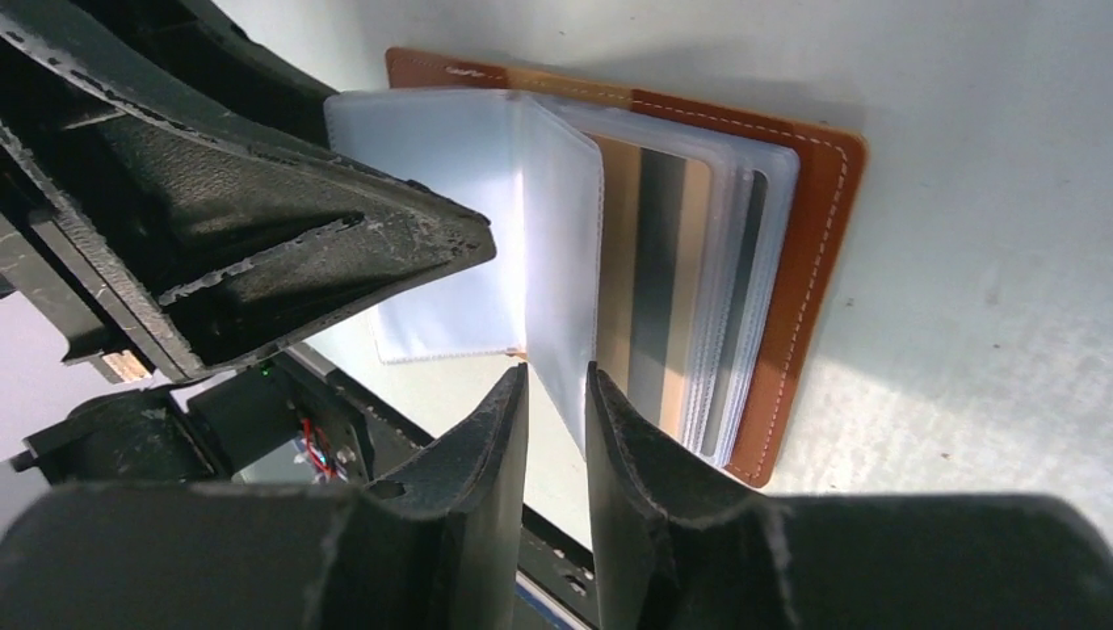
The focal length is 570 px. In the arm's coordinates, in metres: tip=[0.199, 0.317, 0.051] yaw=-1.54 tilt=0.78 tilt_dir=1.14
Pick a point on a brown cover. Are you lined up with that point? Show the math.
Brown cover: at (828, 147)
Where the gripper would land if it went straight down: (618, 334)
Error right in the image ≈ 0.043 m
Error up in the image ≈ 0.062 m
Image right, in the arm's axes = (cos(yaw), sin(yaw)) = (cos(-1.54), sin(-1.54)) = (0.031, -1.000)
Image up, in the arm's axes = (-sin(yaw), cos(yaw)) = (1.000, 0.031)
Move = error right * image right + error up * image up = 0.043 * (0.031, -1.000) + 0.062 * (1.000, 0.031) = (0.063, -0.041) m
Target = tip + move = (0.199, 0.317) + (0.063, -0.041) = (0.262, 0.276) m
Distance to move = sqrt(0.063^2 + (-0.041)^2) = 0.075 m
Lined up (within 0.02 m)? 0.075 >= 0.02, so no
